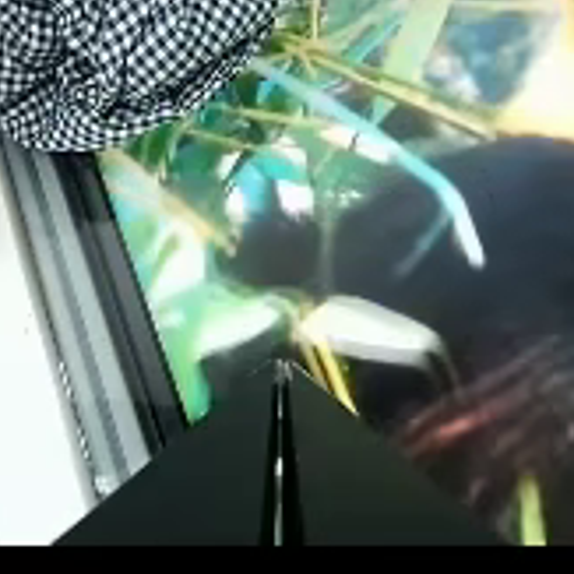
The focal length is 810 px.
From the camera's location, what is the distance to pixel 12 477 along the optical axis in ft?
1.759

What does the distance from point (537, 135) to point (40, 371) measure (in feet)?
1.214

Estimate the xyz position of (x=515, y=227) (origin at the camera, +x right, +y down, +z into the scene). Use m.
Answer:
(0.138, -0.036, 0.488)

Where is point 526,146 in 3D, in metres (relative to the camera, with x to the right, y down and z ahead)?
(0.151, -0.089, 0.511)

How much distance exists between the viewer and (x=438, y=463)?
43.7 centimetres

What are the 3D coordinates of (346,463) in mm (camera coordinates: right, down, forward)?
(9, 28, 128)

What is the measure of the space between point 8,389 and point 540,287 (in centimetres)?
36.6

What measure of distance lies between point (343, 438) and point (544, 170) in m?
0.401

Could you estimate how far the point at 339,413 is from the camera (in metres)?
0.150

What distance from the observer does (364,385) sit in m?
0.473

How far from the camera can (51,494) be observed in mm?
519

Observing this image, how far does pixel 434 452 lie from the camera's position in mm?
441

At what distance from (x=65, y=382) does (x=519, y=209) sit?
321 mm

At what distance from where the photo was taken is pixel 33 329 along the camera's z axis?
0.587m

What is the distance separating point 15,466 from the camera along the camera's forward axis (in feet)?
1.769

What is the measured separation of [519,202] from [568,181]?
0.031 m

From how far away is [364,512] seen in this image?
0.376ft
